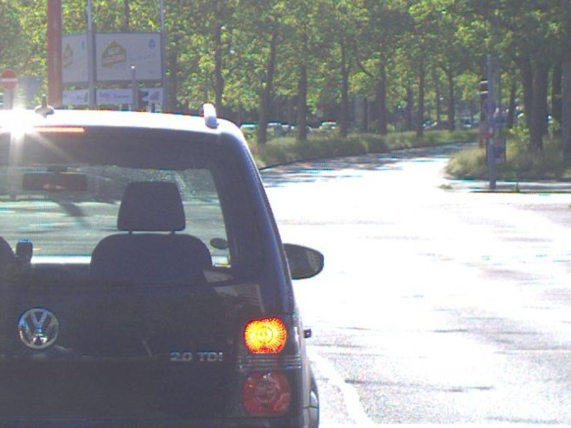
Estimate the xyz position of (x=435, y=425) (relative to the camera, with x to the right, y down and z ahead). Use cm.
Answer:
(81, 114, 1587)

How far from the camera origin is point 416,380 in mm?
19022

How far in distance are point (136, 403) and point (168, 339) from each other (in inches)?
8.5

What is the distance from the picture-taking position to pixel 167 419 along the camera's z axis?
8441mm

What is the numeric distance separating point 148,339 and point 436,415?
8083mm

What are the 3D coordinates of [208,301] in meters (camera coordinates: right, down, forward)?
(-0.22, 0.25, 8.51)

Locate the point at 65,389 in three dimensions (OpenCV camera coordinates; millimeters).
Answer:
(-650, 515, 8599)

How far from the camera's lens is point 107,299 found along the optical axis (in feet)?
27.8

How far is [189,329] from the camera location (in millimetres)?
8569

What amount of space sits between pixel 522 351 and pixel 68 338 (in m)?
13.3

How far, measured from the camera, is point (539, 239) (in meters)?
43.6

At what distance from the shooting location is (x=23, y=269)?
10281 millimetres

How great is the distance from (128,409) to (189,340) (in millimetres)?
300

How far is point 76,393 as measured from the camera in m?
8.51

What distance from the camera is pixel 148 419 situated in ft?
27.9

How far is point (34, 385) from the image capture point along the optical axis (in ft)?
27.9

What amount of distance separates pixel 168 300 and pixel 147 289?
0.07 meters

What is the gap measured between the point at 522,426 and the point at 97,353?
7762mm
